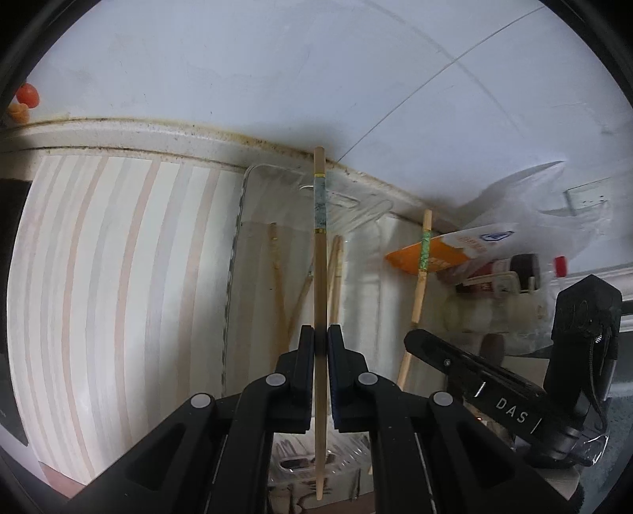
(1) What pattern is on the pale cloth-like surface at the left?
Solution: Pinkish-brown and grey stripes
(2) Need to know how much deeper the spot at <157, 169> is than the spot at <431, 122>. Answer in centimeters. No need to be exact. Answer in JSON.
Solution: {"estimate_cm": 5}
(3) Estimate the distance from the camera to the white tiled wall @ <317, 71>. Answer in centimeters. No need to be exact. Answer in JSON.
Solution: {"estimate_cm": 15}
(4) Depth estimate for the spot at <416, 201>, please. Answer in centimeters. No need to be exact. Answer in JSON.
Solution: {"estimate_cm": 33}
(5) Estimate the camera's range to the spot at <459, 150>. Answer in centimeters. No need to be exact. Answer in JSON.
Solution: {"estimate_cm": 21}
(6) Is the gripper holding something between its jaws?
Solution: Yes, the gripper has a thin wooden stick between its jaws.
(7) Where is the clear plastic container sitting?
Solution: It is on a pale surface next to a white wall.
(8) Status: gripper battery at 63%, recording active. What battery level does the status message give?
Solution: The gripper battery is at 63%.
